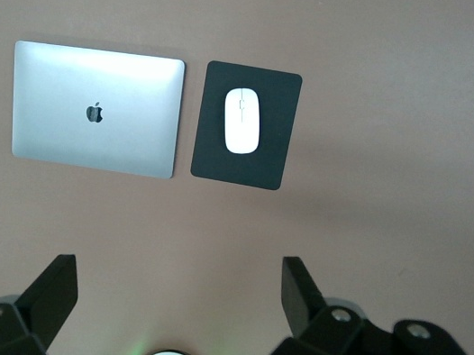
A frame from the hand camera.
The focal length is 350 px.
Q1. If I want the fingers aimed exactly at the white mouse, how do I shift them without going forward (centimetres)? Count right and down as positive.
A1. (7.7, -8.8)

Q2. How far must you still advance to be level with the white mouse (centimetres)?
A2. 43.3

